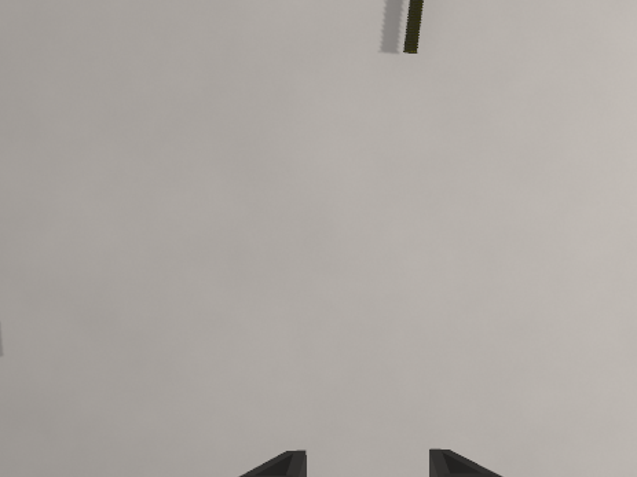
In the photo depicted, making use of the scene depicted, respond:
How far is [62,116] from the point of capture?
0.738ft

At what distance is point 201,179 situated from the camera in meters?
0.222

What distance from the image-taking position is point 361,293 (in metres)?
0.221

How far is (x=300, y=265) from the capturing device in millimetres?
223

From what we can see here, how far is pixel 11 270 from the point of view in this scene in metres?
0.238

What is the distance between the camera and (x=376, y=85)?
0.681ft

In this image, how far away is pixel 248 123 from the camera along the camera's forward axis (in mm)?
216

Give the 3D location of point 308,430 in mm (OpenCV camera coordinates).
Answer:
(-3, 74, 233)

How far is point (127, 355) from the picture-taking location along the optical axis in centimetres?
23.8

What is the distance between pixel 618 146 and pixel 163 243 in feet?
0.546

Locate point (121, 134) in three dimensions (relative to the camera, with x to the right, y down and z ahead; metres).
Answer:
(-0.071, -0.038, 0.223)

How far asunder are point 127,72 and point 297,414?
141 mm

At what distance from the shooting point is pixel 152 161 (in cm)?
22.3

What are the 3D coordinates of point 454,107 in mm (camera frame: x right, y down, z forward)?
(47, -45, 205)
